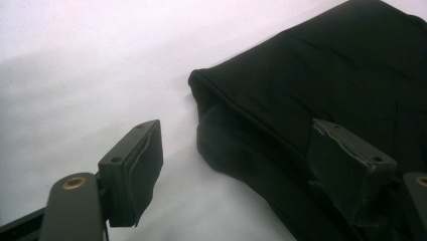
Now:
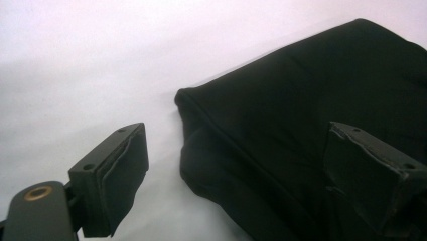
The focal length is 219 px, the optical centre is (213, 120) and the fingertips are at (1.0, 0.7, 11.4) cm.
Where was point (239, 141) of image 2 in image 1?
[256, 115]
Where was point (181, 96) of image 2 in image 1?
[195, 77]
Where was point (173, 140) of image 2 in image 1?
[188, 120]
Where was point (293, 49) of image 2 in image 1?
[298, 31]
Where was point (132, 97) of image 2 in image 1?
[147, 82]
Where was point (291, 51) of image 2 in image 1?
[296, 33]
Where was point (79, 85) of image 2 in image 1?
[95, 74]
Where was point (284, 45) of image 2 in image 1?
[289, 27]
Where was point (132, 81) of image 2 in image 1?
[146, 67]
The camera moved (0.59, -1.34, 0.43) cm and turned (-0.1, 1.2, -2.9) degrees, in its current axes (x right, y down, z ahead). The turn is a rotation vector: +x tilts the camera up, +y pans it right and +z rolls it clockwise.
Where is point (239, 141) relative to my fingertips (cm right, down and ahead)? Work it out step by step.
In image 1: (256, 115)
Lens distortion: small
With the camera's turn undone = (256, 115) rotated by (0.1, -1.2, 2.9) degrees = (251, 117)
Parallax in y = 117 − 141 = -24 px
Pixels from centre = 117 − 120 = -3 px
Depth = (focal length × move down − pixels from centre × move ahead) ÷ parallax = (219 × (-1.34) − (-3) × 0.43) ÷ (-24) = (-293.46 − (-1.29)) ÷ (-24) = -292.17 ÷ (-24) = 12.2 cm
Right of the camera = (x − centre x) × depth ÷ focal length = (239 − 213) × 12.2 ÷ 219 = 1.4 cm
Down from the camera = (y − centre y) × depth ÷ focal length = (141 − 120) × 12.2 ÷ 219 = 1.2 cm
Offset = (right, down, depth) − fingertips = (1.4, 1.2, 12.2) − (1.0, 0.7, 11.4) = (0.4, 0.5, 0.8) cm
Between the fingers? maybe
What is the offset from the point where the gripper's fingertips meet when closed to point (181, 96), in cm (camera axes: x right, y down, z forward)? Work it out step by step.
In image 1: (195, 77)
Lens distortion: small
With the camera's turn undone = (195, 77) rotated by (0.1, -1.2, 2.9) degrees = (193, 76)
Parallax in y = 76 − 96 = -20 px
Pixels from centre = 76 − 120 = -44 px
Depth = (focal length × move down − pixels from centre × move ahead) ÷ parallax = (219 × (-1.34) − (-44) × 0.43) ÷ (-20) = (-293.46 − (-18.92)) ÷ (-20) = -274.54 ÷ (-20) = 13.7 cm
Right of the camera = (x − centre x) × depth ÷ focal length = (181 − 213) × 13.7 ÷ 219 = -2.0 cm
Down from the camera = (y − centre y) × depth ÷ focal length = (96 − 120) × 13.7 ÷ 219 = -1.5 cm
Offset = (right, down, depth) − fingertips = (-2.0, -1.5, 13.7) − (1.0, 0.7, 11.4) = (-3.0, -2.2, 2.3) cm
Between the fingers? no
